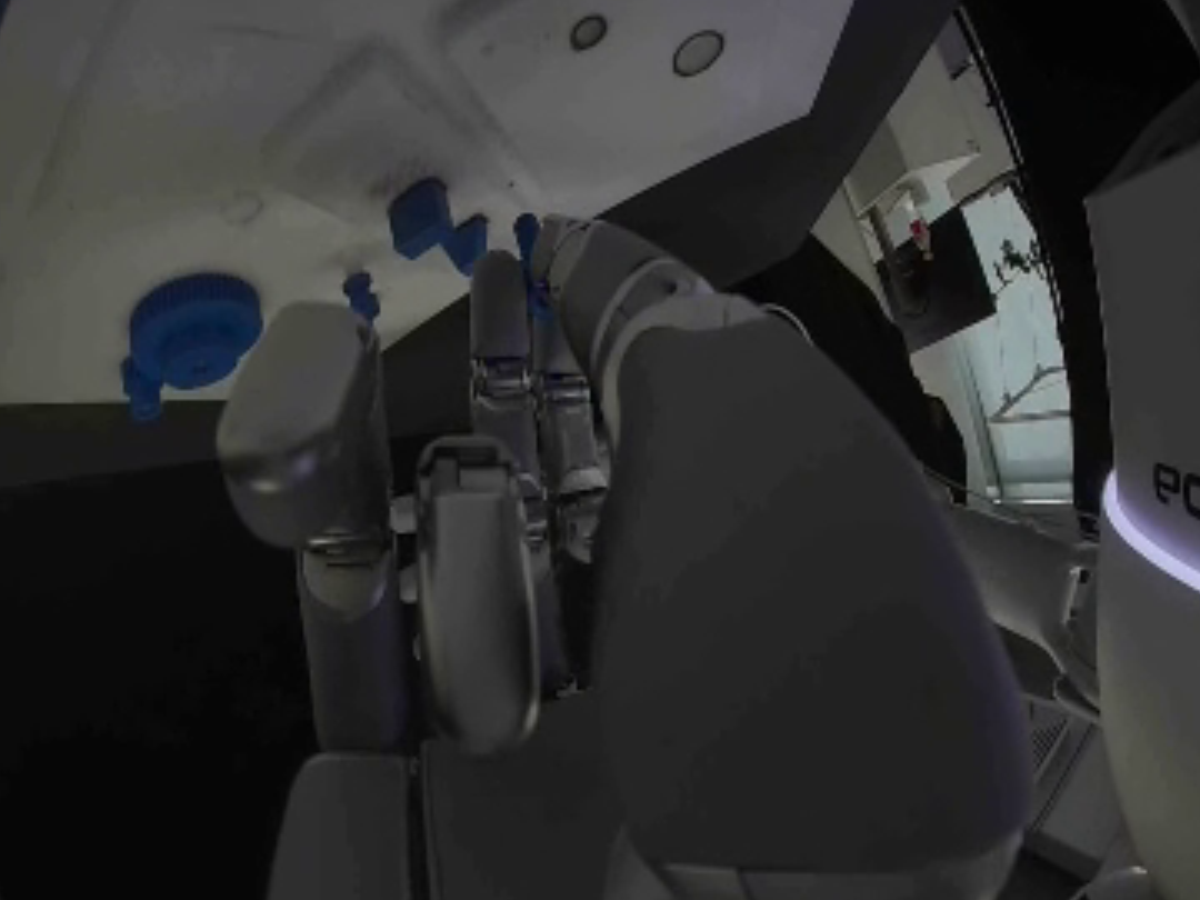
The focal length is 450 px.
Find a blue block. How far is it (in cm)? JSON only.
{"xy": [418, 221], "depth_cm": 14.7}
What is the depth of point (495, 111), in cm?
13.7
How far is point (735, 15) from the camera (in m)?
0.138
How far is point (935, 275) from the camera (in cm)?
143.7
